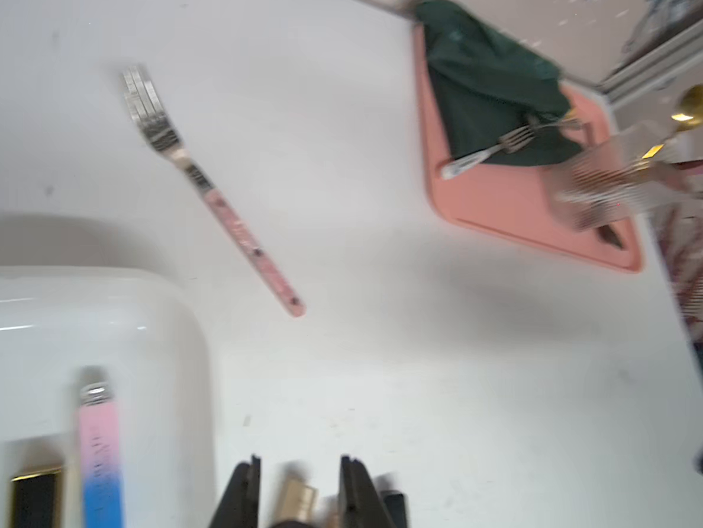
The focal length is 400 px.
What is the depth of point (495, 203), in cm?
46.9
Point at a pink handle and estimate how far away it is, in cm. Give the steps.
Position in the image: (214, 197)
Edges: (207, 191), (302, 315)
Apparent size = √((302 − 207)² + (315 − 191)²) = 156 px
Physical size ≈ 11.6 cm
Distance = focal length × physical size / apparent size = 400 × 11.6 / 156 = 29.7 cm
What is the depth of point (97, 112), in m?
0.30
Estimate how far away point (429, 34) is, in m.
0.48
